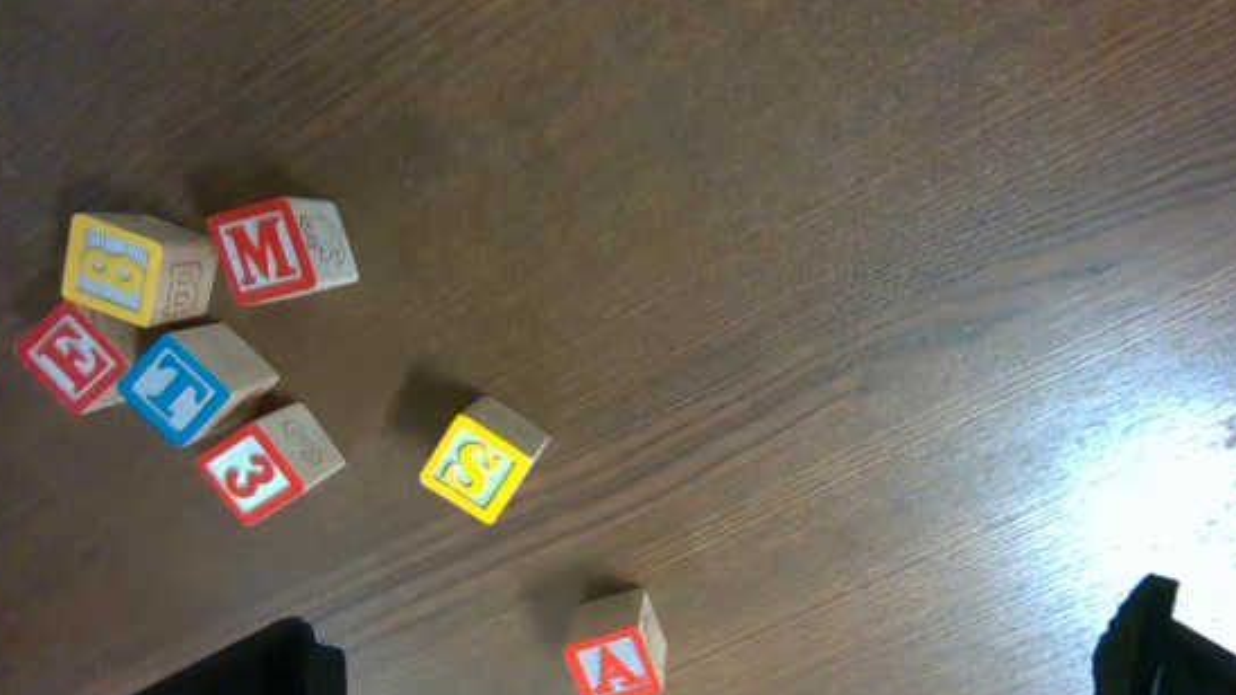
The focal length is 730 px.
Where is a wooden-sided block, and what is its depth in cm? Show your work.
Pixel: (278, 238)
Edge pixels: (270, 202), (294, 296)
Size in pixels = √((294 − 270)² + (296 − 202)²) = 97 px
True size ≈ 3.1 cm
Depth = focal length × true size / size in pixels = 730 × 3.1 / 97 = 23.3 cm
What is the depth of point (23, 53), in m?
0.26
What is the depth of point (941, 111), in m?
0.25
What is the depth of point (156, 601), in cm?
30.7
